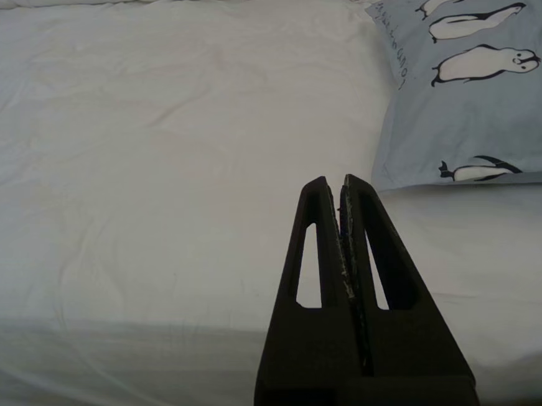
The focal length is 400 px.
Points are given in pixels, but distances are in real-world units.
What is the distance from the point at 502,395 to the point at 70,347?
442 millimetres

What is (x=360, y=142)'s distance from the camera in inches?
22.08

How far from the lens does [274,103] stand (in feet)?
2.209

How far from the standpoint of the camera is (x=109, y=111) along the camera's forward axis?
69.8cm

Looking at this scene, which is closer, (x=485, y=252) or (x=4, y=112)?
(x=485, y=252)

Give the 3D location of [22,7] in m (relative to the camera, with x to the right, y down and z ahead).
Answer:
(-0.677, -0.537, 1.163)

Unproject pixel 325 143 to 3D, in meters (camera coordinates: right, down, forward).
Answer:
(0.078, -0.084, 0.569)

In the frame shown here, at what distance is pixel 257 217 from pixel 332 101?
28.8 centimetres

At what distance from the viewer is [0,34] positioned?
1.029 meters

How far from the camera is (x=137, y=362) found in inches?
17.10

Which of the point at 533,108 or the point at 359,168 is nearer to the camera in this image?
the point at 533,108

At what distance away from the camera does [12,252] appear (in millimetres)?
477

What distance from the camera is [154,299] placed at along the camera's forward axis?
1.390ft

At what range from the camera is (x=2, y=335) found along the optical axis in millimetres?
443

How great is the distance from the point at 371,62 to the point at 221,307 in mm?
575

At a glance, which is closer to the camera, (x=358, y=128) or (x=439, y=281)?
(x=439, y=281)

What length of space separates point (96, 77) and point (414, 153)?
2.138 feet

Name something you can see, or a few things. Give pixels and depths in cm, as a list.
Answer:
- penguin pillow (520,85): 40.4 cm
